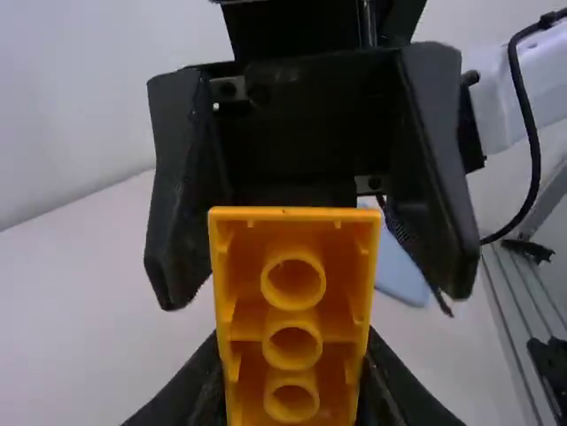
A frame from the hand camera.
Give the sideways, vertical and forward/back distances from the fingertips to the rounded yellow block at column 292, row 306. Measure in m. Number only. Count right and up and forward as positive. 0.000, 0.024, -0.013
